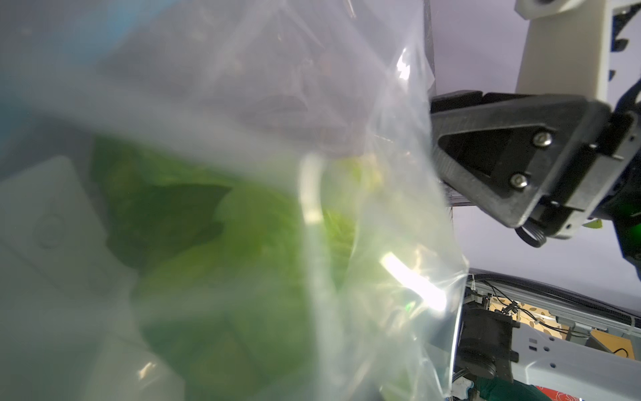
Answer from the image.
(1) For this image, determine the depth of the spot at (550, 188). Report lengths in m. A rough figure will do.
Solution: About 0.09 metres
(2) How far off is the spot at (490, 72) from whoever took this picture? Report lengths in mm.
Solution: About 404 millimetres
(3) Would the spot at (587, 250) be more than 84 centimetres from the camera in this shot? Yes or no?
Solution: No
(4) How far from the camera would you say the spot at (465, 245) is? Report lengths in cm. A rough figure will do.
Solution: About 68 centimetres
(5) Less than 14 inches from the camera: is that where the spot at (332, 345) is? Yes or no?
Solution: Yes
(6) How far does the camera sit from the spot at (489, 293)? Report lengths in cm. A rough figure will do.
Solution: About 66 centimetres
